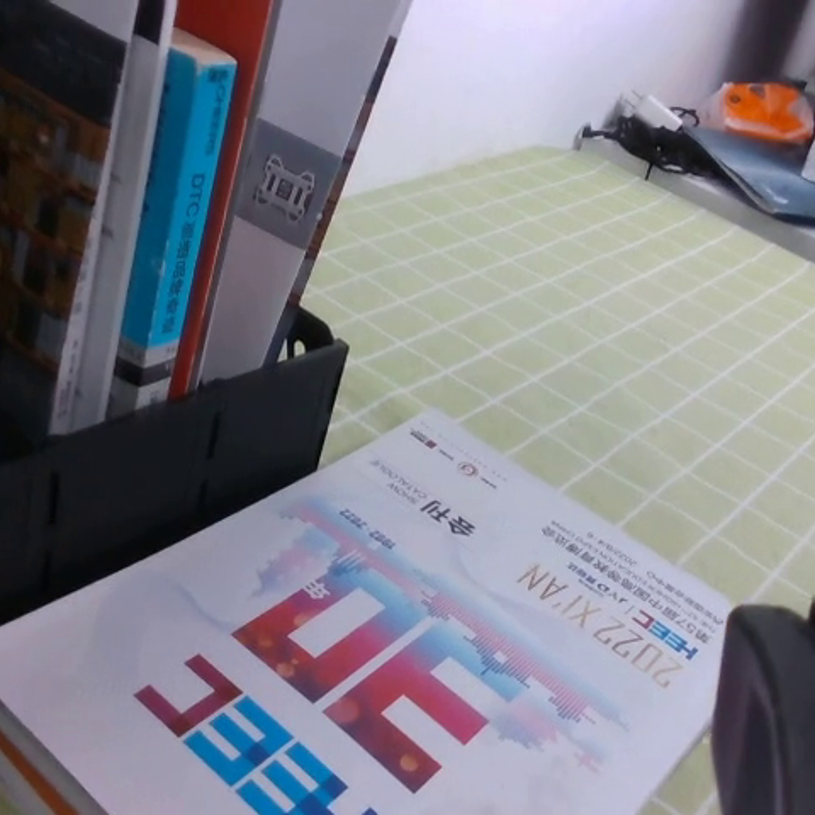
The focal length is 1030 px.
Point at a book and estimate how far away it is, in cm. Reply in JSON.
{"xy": [197, 89], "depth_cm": 35.1}
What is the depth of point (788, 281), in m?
1.021
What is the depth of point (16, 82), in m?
0.355
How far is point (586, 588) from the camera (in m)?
0.525
